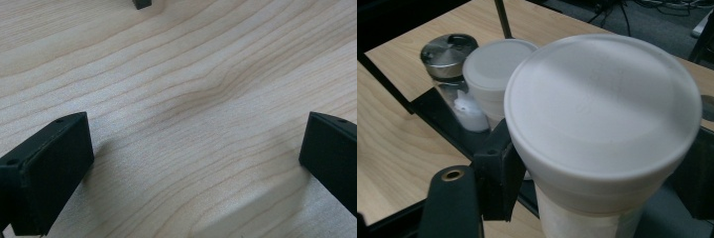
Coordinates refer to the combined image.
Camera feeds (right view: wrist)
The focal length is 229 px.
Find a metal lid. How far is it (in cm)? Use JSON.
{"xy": [448, 48], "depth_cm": 22.1}
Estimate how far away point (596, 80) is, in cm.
6.8
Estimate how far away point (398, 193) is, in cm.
25.6
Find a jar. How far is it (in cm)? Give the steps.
Position in the image: (605, 106)
Opposite edges: (510, 136), (696, 136)
Size in the image = 696 − 510 = 186 px
Actual size ≈ 4.7 cm
Distance = focal length × actual size ÷ size in the image = 229 × 4.7 ÷ 186 = 5.8 cm
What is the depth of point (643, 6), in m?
2.00
